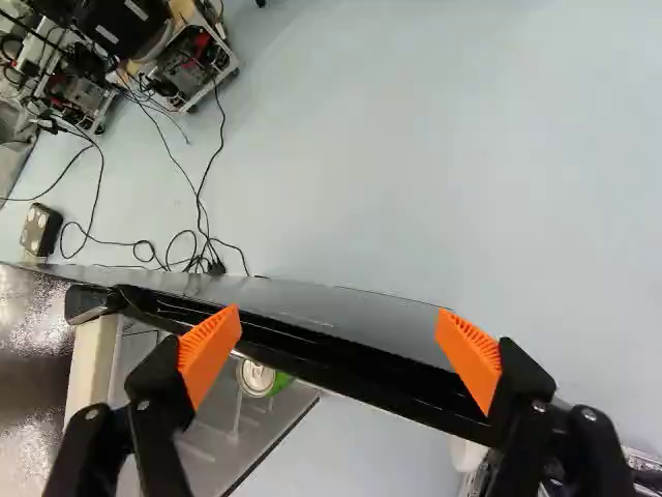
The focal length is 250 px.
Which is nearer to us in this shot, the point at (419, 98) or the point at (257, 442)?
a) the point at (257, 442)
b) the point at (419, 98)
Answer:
a
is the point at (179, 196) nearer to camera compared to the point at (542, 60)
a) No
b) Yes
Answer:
a
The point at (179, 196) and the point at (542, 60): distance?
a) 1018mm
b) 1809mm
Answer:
b
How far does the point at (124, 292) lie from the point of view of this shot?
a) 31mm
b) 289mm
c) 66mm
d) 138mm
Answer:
b
